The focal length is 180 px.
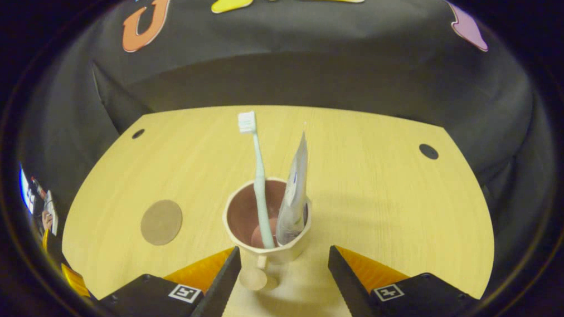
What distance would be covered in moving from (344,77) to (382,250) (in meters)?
0.396

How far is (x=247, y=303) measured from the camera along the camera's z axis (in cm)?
13.4

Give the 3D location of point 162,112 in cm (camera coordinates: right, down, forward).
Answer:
(-43.6, -20.2, 52.6)

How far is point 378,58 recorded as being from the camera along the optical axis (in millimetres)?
291

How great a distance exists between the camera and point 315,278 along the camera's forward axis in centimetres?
15.6

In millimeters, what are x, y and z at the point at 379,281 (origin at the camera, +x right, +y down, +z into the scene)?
(58, 81, 69)

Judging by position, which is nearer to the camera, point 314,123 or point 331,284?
point 331,284

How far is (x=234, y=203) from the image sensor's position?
0.157 meters

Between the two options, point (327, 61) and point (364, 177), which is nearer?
point (364, 177)

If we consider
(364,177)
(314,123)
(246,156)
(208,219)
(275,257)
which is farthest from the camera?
(314,123)

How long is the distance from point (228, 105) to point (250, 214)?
1.372ft

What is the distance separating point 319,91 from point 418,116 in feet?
0.940

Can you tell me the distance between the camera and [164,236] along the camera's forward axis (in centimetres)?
19.9

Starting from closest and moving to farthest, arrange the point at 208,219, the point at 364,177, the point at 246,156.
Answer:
the point at 208,219 < the point at 364,177 < the point at 246,156

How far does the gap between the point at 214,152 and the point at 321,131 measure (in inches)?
8.67

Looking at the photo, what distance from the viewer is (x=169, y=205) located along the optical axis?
0.242m

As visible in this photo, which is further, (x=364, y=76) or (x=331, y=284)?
(x=364, y=76)

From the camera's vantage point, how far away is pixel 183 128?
1.365 ft

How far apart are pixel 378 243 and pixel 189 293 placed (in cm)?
21.6

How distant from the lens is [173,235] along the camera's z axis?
0.201 metres

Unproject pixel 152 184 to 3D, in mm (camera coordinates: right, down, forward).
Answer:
(-254, 50, 278)

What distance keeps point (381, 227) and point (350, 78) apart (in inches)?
14.09

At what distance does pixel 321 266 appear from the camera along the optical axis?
0.167 m
